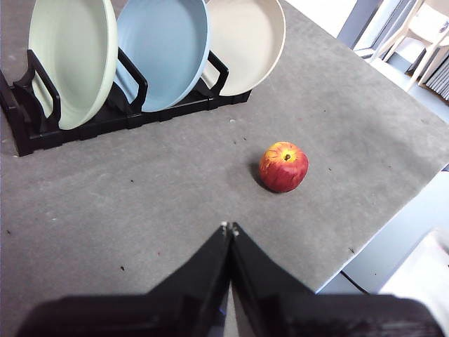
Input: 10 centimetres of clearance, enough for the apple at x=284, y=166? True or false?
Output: true
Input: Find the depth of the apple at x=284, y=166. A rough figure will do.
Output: 46 centimetres
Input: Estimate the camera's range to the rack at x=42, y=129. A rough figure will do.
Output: 41 centimetres
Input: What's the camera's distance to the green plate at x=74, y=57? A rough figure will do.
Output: 43 centimetres
